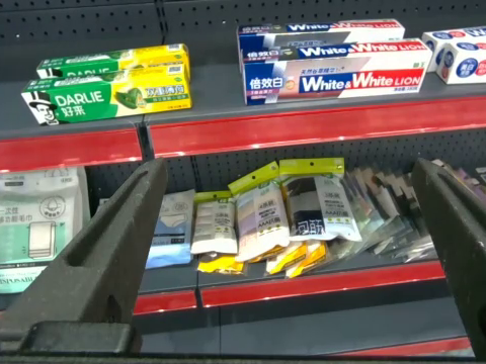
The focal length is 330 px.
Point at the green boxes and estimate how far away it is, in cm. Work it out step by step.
Pixel: (112, 96)
Opposite edges: (26, 104), (188, 86)
Apparent size = sqrt((188 - 26)^2 + (104 - 86)^2) = 163 px
Real size: about 18.6 cm
Distance from the camera = focal length * real size / apparent size = 330 * 18.6 / 163 = 37.7 cm
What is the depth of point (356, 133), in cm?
41.7
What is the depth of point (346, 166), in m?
0.83
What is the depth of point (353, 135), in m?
0.42
